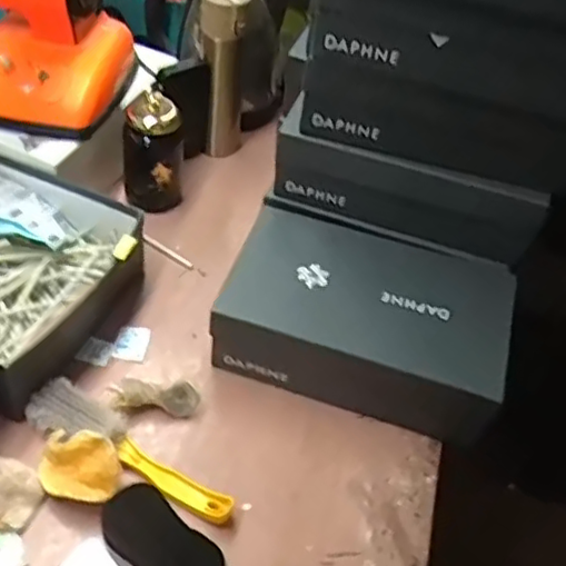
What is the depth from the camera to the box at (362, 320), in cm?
77.7
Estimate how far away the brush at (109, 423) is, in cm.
69.0
